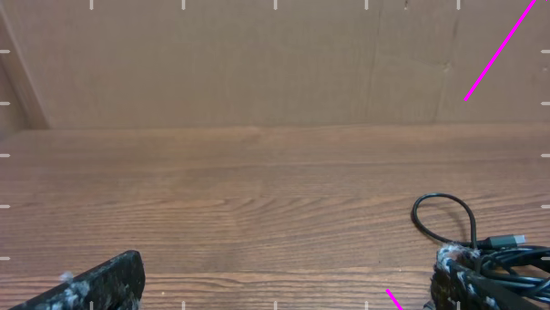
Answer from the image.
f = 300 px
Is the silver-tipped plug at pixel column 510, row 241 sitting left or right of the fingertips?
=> right
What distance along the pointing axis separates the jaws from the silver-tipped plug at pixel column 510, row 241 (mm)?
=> 153
